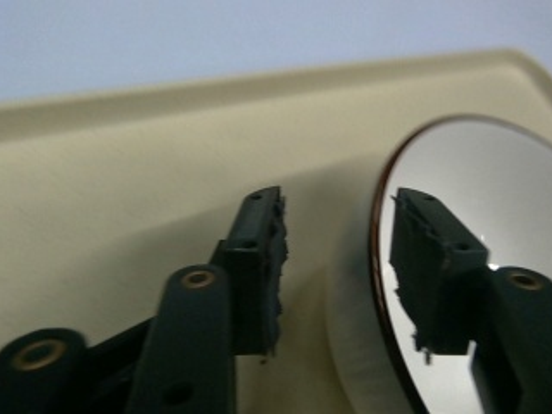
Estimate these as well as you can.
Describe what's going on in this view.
A black two-finger gripper is open around the dark brown rim of a white bowl, with one finger over the inside and the other outside. The bowl sits on a cream-coloured tray with a raised edge, and a pale bluish surface shows beyond it. The image is a bit blurry.

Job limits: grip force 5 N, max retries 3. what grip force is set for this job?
The grip force is set to 5 N.

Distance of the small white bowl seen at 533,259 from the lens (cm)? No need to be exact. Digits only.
17

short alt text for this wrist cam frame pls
Gripper straddling a white bowl's rim

